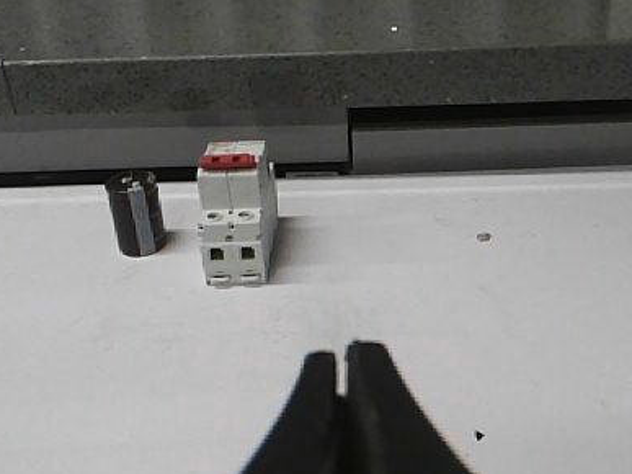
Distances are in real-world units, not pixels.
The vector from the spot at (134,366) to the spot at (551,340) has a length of 21.0 cm.
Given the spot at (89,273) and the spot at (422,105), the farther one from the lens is the spot at (422,105).
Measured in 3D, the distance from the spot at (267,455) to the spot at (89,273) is 42.7 cm.
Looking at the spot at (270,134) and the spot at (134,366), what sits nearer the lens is the spot at (134,366).
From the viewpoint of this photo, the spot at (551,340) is 40.6 cm away.
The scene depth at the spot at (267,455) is 8.6 cm.
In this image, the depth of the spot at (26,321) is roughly 45.6 cm.
